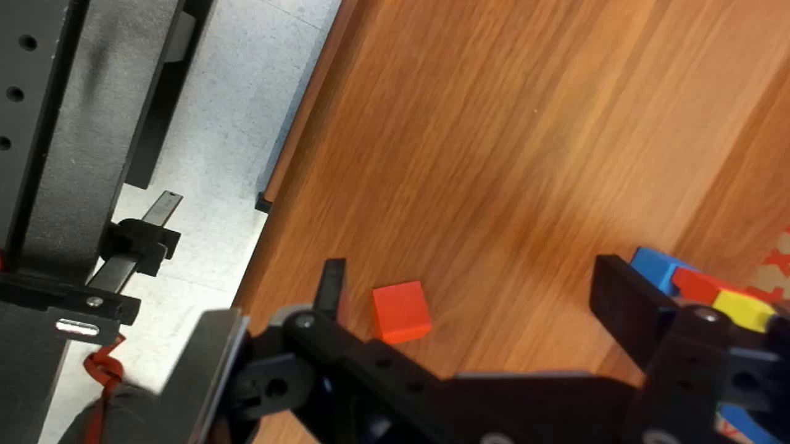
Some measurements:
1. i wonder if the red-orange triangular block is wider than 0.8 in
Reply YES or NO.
YES
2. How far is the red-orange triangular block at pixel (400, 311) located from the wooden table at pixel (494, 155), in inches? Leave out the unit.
4.0
